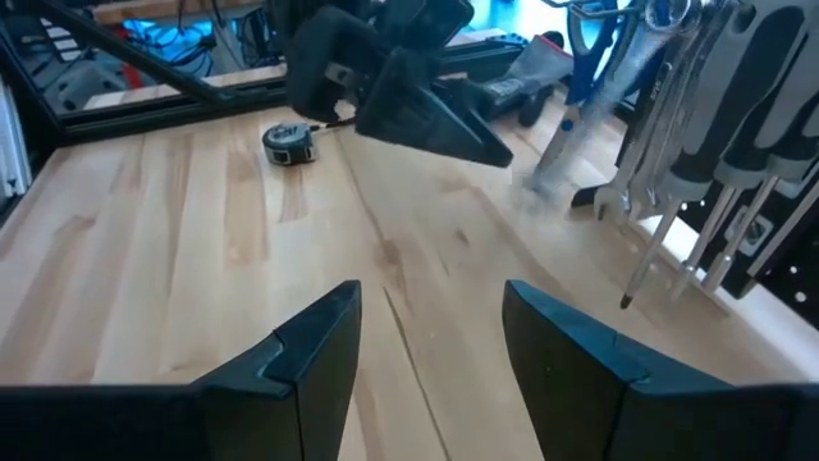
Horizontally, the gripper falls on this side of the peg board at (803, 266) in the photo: left
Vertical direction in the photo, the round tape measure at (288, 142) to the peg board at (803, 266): down.
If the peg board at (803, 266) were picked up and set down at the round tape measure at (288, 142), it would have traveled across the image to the left.
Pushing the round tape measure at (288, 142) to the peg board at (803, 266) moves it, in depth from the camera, closer
